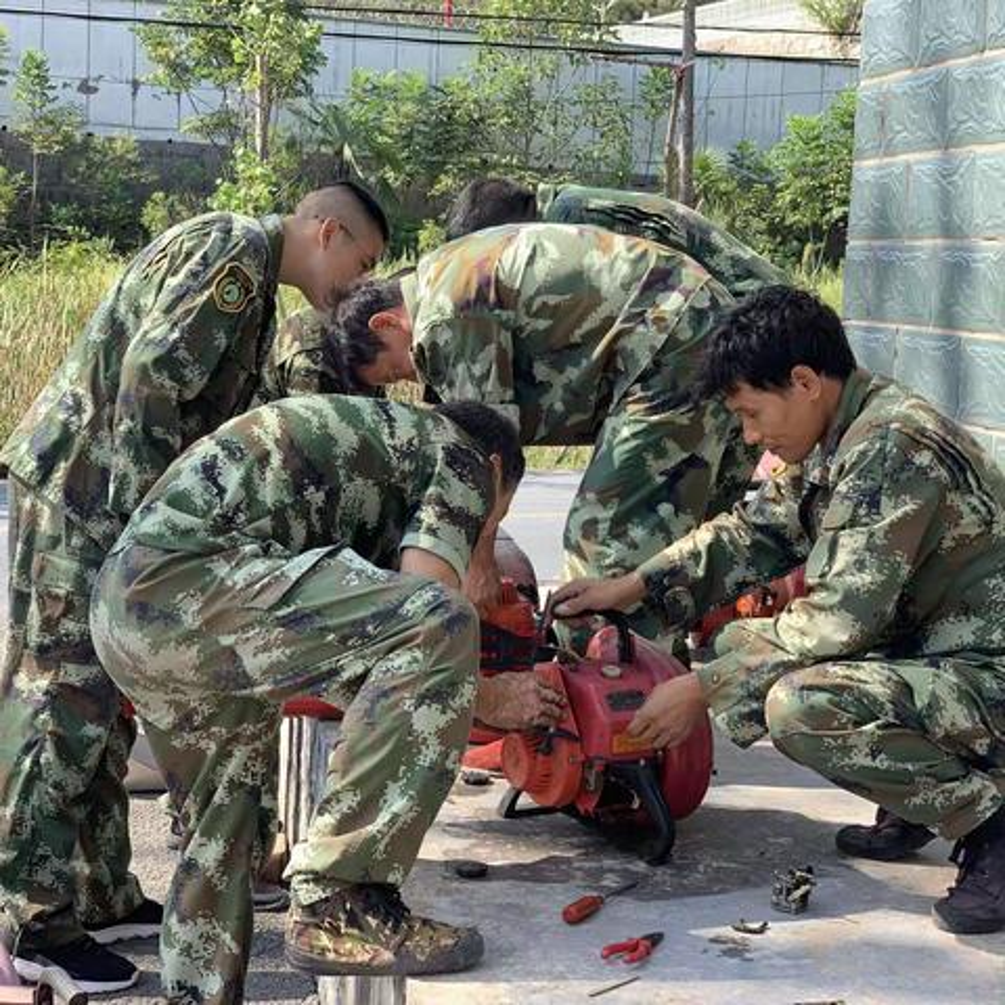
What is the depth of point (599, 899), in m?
3.84
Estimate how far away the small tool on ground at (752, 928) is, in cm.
377.5
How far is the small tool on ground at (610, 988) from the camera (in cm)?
344.9
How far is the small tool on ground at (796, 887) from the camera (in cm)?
391.0
